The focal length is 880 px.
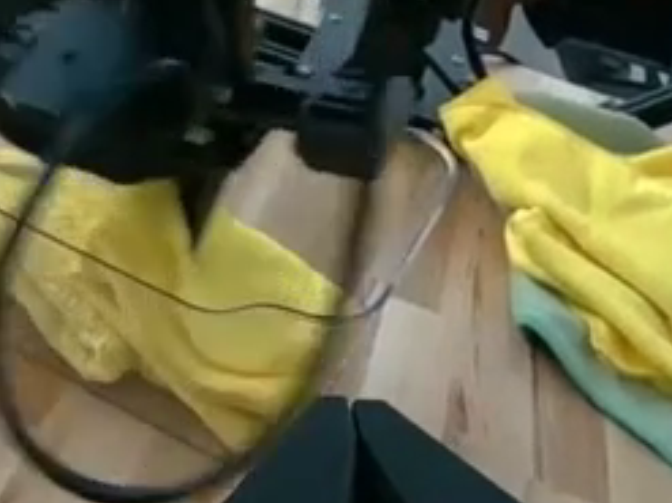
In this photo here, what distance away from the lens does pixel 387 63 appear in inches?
12.60

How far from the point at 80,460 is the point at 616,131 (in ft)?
1.361

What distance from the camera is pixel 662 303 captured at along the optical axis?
50.8 cm

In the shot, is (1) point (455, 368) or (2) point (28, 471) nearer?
(2) point (28, 471)

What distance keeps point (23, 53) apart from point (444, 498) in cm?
24.9

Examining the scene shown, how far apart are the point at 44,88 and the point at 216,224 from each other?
124mm

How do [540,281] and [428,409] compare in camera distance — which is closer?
[428,409]

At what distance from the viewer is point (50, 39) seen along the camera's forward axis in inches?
11.18

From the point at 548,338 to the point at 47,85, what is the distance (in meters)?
0.320

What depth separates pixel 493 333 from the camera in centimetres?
50.6

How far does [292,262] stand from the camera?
40.3 centimetres

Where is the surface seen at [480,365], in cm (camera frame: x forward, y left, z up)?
(48.1, -7.7, -6.2)

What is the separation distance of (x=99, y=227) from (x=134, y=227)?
0.015 m

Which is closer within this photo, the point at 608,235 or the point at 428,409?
the point at 428,409

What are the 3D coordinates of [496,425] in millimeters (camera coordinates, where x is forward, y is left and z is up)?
(450, -81, -89)

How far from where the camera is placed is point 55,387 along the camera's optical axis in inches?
15.22

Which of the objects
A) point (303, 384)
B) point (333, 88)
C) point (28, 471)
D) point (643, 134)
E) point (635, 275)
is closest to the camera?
point (333, 88)

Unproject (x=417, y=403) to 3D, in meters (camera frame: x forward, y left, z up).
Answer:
(0.446, -0.041, -0.077)

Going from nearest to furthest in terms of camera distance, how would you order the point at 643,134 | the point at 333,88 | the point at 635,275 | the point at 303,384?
1. the point at 333,88
2. the point at 303,384
3. the point at 635,275
4. the point at 643,134

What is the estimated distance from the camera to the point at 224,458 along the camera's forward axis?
385mm

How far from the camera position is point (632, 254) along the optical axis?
520 millimetres

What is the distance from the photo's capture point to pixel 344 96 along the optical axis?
0.966 ft

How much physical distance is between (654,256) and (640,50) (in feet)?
3.498
